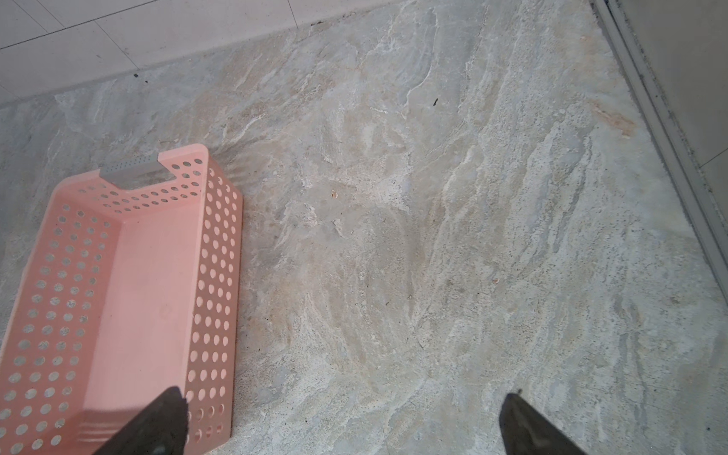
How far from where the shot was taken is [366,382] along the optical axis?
0.270 m

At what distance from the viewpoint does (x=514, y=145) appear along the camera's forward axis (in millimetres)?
331

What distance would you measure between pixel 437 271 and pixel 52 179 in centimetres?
64.5

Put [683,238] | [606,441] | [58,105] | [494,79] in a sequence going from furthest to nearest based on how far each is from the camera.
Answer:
[58,105], [494,79], [683,238], [606,441]

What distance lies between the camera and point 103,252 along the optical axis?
372 millimetres

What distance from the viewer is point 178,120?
0.468 m

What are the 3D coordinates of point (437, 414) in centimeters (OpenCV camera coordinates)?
(6.5, 15.7, 25.0)

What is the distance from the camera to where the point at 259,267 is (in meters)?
0.338

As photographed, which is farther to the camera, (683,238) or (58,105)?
(58,105)

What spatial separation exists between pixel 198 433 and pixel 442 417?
21.2cm

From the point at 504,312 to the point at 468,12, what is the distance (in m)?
0.387

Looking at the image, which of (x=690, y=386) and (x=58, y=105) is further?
(x=58, y=105)

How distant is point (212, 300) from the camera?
0.278 metres

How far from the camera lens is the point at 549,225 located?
0.955ft

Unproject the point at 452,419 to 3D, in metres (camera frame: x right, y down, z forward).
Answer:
(0.077, 0.158, 0.246)

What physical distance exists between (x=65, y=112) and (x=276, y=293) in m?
0.587

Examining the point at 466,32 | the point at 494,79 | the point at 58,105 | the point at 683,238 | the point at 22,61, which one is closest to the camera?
the point at 683,238

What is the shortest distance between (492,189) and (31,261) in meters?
0.506

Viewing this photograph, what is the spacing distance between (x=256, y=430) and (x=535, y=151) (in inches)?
15.70

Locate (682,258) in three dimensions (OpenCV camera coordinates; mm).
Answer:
(280, 26, 260)

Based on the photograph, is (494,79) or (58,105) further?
(58,105)

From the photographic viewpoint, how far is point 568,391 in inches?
9.42

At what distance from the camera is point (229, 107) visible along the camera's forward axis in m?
0.453
